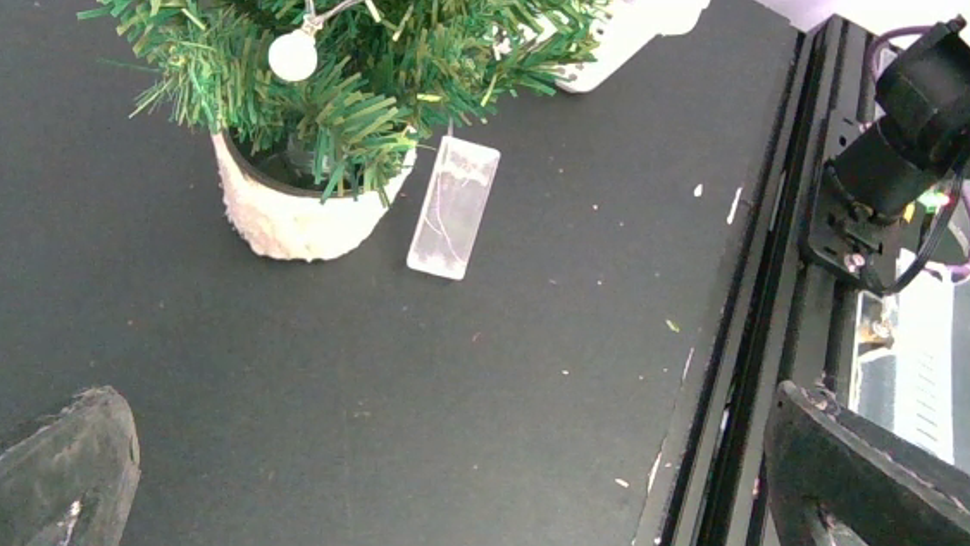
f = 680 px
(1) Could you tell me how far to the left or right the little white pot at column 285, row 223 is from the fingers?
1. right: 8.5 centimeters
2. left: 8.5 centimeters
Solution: 2.
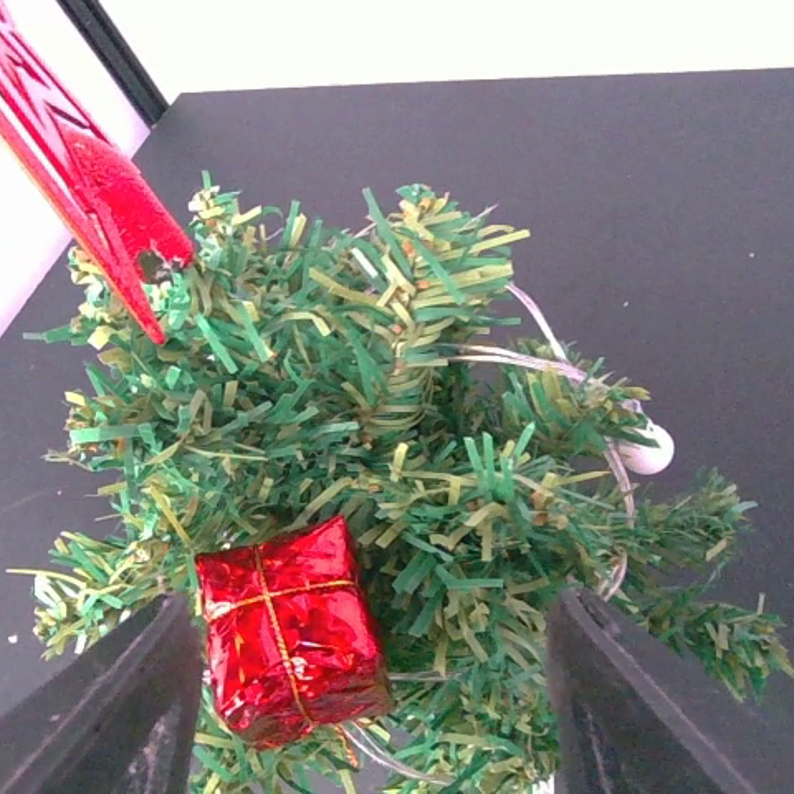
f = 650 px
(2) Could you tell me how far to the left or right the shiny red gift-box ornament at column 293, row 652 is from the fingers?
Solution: left: 1.4 centimeters
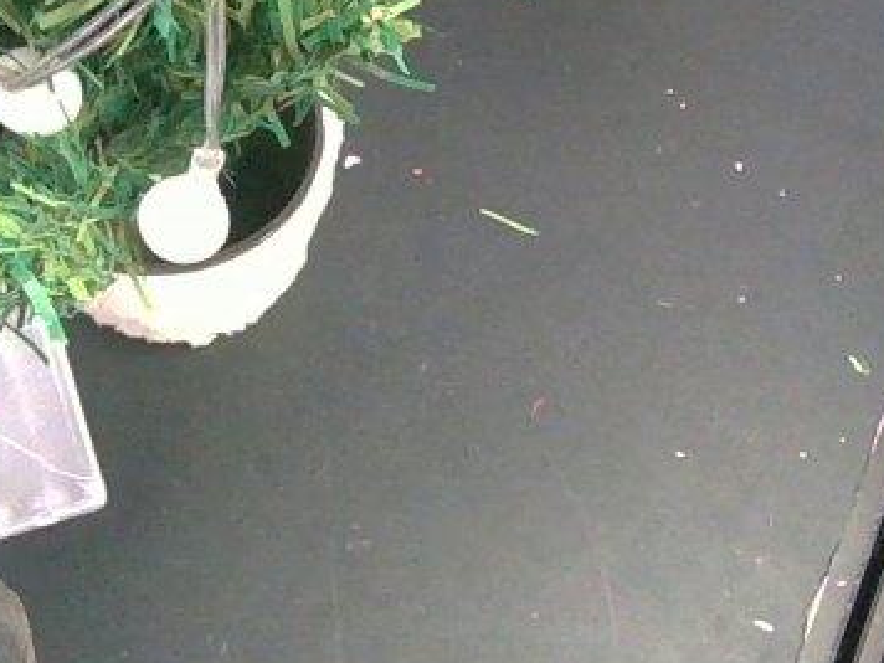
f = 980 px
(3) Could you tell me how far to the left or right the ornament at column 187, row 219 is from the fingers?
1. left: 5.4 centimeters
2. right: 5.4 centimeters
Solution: 1.
